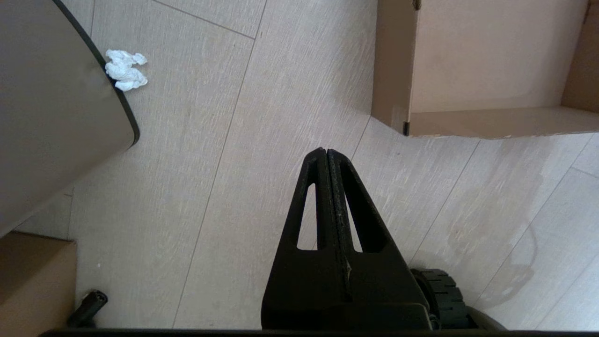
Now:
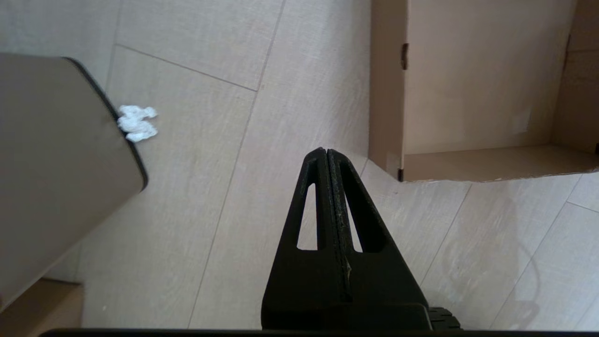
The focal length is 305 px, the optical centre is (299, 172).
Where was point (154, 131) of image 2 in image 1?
[145, 80]
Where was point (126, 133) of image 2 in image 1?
[114, 81]
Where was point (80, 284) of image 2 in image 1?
[73, 241]
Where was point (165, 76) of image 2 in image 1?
[155, 19]
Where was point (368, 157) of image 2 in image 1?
[371, 114]
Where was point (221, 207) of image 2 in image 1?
[216, 164]
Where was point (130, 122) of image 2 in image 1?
[118, 69]
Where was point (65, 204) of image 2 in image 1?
[48, 148]
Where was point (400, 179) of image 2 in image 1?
[406, 132]
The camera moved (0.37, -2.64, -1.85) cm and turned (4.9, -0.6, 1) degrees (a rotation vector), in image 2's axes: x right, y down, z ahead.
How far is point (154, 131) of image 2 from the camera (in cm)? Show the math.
In image 1: (145, 80)
Lens distortion: small
With the camera's turn undone = (145, 80) rotated by (-4.9, 0.6, -1) degrees = (151, 111)
Disparity in y = 111 - 131 = -20 px
Pixels from centre = 111 - 172 = -61 px
Depth = (focal length * move down - pixels from centre * move ahead) / disparity = (305 * (-2.64) - (-61) * (-1.85)) / (-20) = (-805.2 - 112.85) / (-20) = -918.05 / (-20) = 45.9 cm
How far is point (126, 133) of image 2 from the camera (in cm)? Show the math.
In image 1: (114, 81)
Lens distortion: small
With the camera's turn undone = (114, 81) rotated by (-4.9, 0.6, -1) degrees = (121, 112)
Disparity in y = 112 - 133 = -21 px
Pixels from centre = 112 - 172 = -60 px
Depth = (focal length * move down - pixels from centre * move ahead) / disparity = (305 * (-2.64) - (-60) * (-1.85)) / (-21) = (-805.2 - 111) / (-21) = -916.2 / (-21) = 43.6 cm
